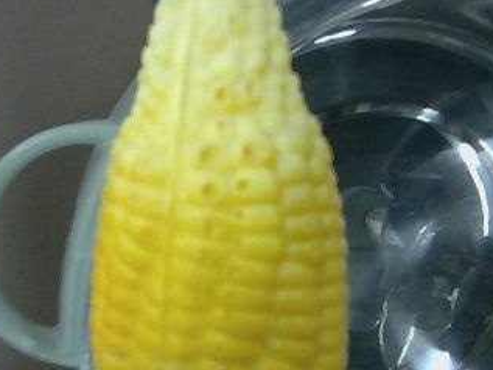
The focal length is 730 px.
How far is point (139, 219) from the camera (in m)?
0.116
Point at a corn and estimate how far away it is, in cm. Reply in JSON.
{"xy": [220, 303], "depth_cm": 11.1}
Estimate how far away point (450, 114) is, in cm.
32.2
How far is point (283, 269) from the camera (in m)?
0.112
